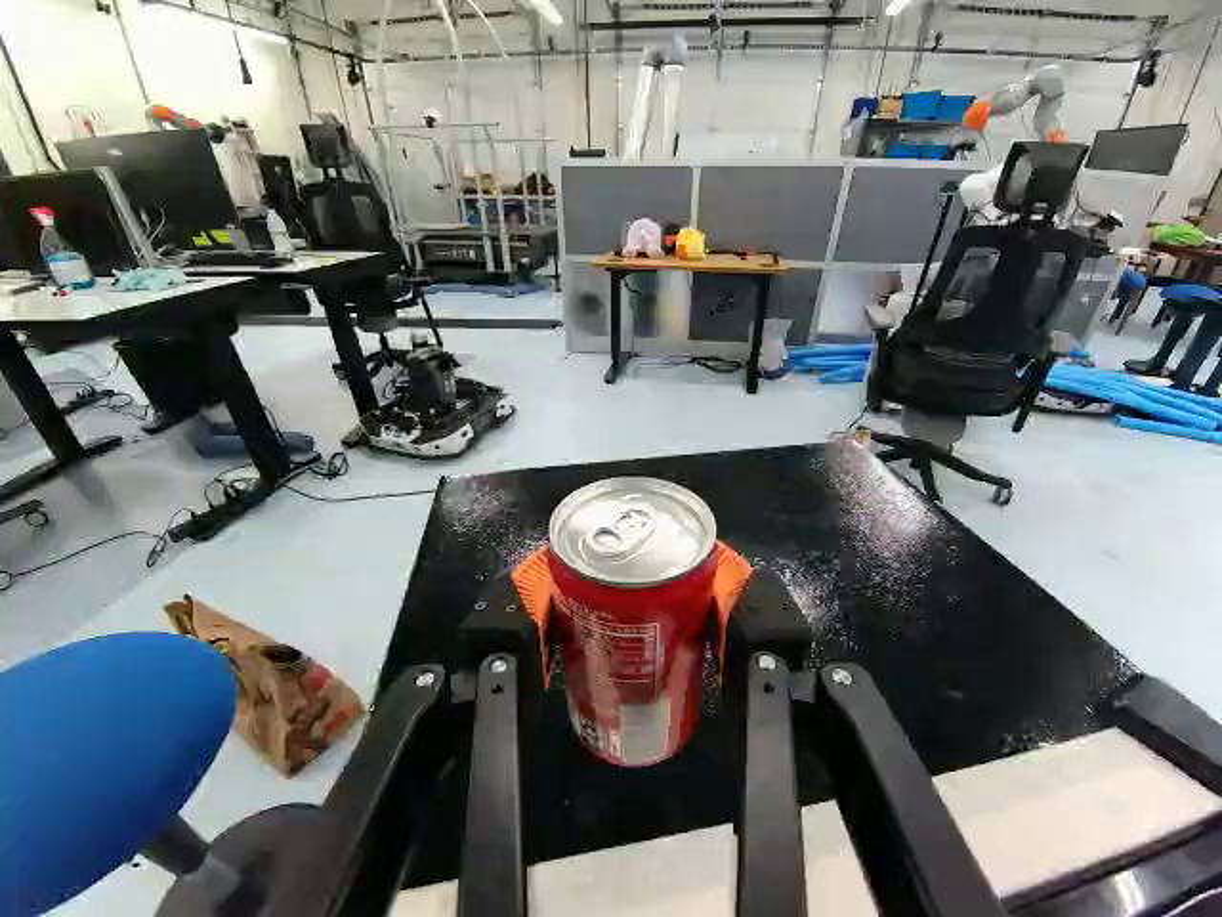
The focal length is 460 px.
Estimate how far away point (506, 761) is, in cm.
10.1
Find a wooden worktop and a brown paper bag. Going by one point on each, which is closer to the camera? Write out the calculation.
Wooden worktop: pixel (757, 264), depth ~ 239.1 cm
Brown paper bag: pixel (270, 698), depth ~ 90.0 cm
Compare the depths: 90.0 < 239.1
Answer: brown paper bag
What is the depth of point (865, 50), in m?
5.50
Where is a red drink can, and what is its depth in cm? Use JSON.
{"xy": [636, 633], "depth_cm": 13.9}
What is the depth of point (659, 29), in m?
5.46
